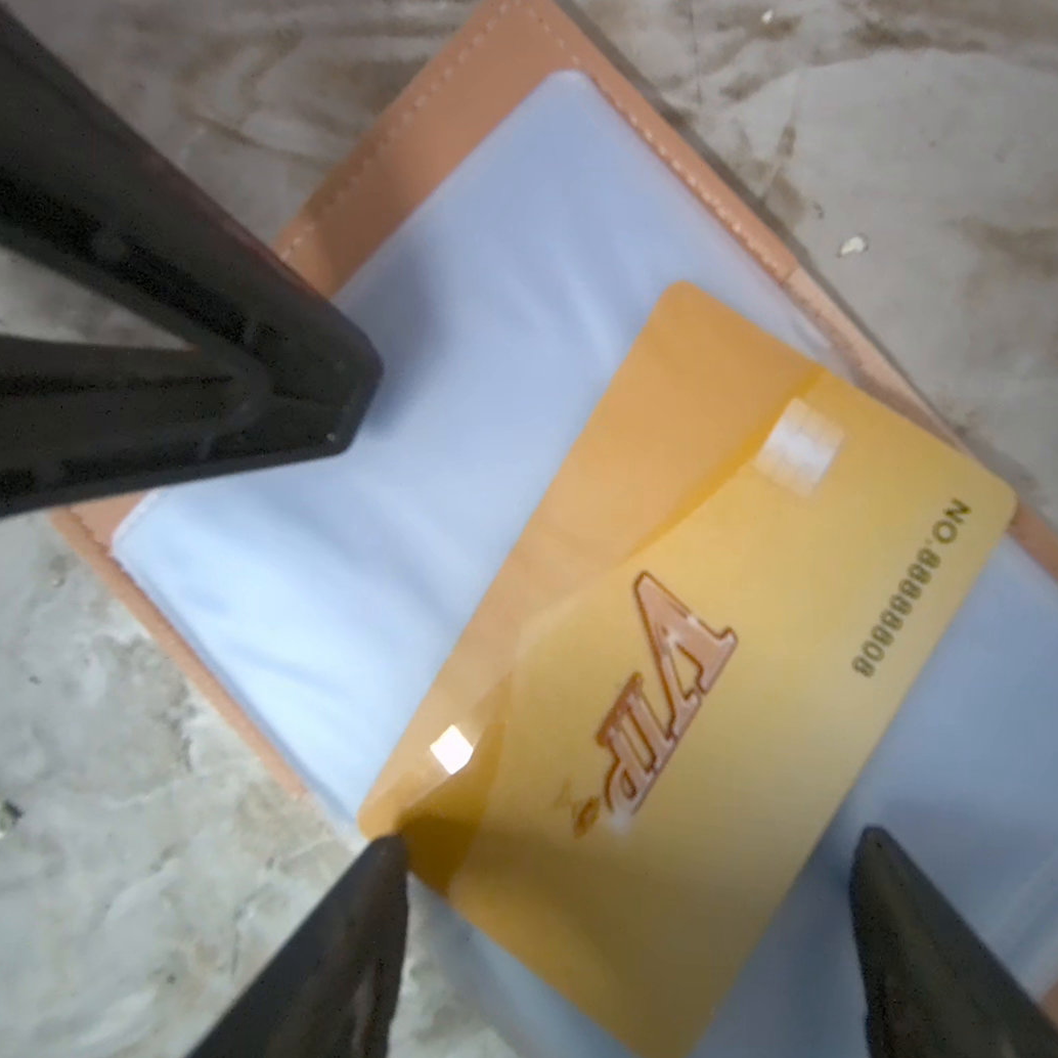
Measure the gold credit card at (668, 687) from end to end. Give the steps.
Physical span ≈ 8.5 cm
Opposite edges: (510, 952), (850, 385)
Span in pixels = √((850 − 510)² + (952 − 385)²) = 661 px
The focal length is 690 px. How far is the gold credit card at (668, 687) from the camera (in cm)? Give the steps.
Depth = focal length × physical span ÷ span in pixels = 690 × 8.5 ÷ 661 = 8.9 cm
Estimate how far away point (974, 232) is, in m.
0.105
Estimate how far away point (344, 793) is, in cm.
9.7
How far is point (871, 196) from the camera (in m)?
0.106
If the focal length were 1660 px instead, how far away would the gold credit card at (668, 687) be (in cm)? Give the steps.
Depth = focal length × physical span ÷ span in pixels = 1660 × 8.5 ÷ 661 = 21.3 cm
